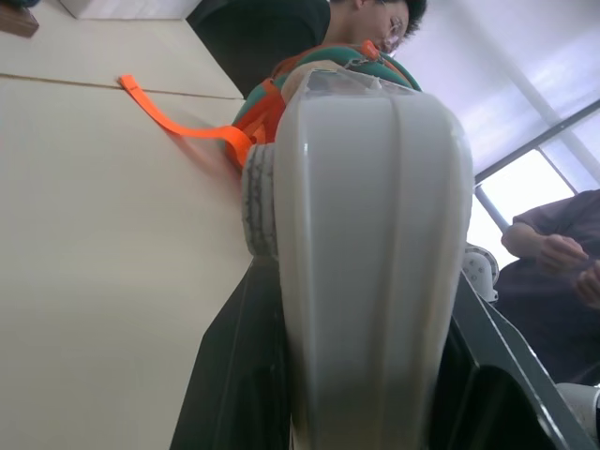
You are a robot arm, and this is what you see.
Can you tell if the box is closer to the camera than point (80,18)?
yes
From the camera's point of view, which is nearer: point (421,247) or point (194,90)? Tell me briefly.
Looking at point (421,247) and point (194,90), the camera sits closer to point (421,247).
